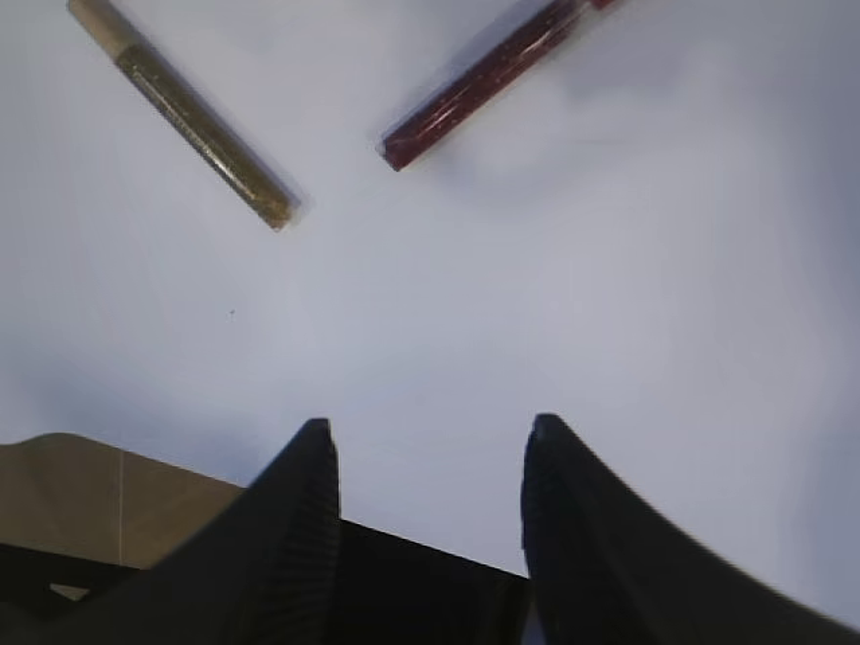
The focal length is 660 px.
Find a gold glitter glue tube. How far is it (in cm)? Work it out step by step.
Pixel: (148, 70)
Endpoints: (169, 120), (196, 94)
Size in the image = sqrt((196 - 169)**2 + (120 - 94)**2) = 37 px
Real size ~ 1.7 cm
Depth = focal length * real size / size in the image = 660 * 1.7 / 37 = 30.3 cm
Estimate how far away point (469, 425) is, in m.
0.31
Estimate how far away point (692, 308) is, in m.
0.27
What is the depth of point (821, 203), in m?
0.25
